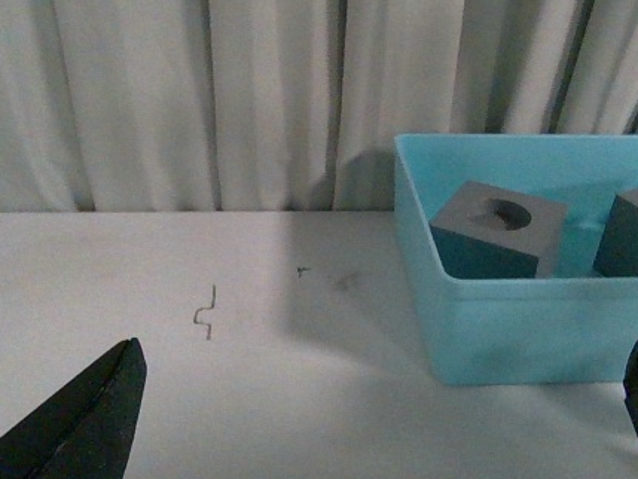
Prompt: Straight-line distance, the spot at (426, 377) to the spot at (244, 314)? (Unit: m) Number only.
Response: 0.159

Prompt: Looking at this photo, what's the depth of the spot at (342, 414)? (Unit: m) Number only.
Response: 0.419

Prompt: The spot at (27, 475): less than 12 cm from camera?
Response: yes

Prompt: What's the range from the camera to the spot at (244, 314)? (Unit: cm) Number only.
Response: 50.4

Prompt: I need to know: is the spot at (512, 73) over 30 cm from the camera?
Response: yes

